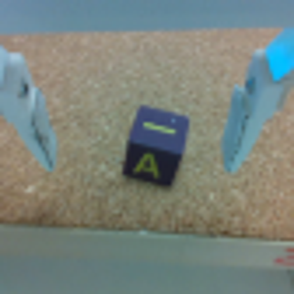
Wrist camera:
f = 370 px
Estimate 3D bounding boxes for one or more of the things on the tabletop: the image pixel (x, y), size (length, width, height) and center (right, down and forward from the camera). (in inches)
- dark purple cube: [155, 145], [1.4, 1.4, 1.4], [0.2, 0.0, 9.6] in

